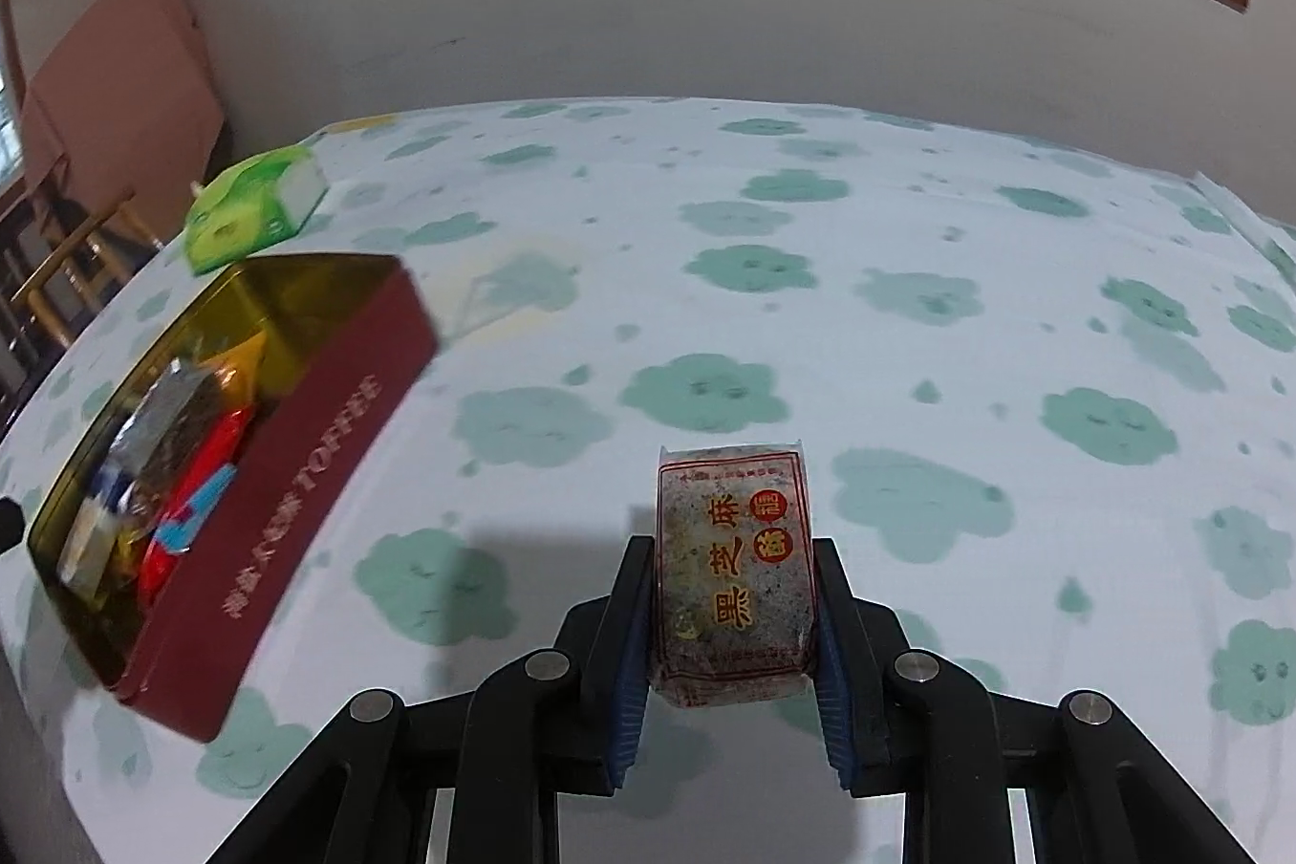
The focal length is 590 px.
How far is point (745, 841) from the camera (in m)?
0.115
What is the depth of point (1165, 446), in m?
0.208
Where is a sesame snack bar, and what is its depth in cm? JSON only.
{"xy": [734, 579], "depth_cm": 10.1}
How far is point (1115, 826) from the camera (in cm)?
4.2
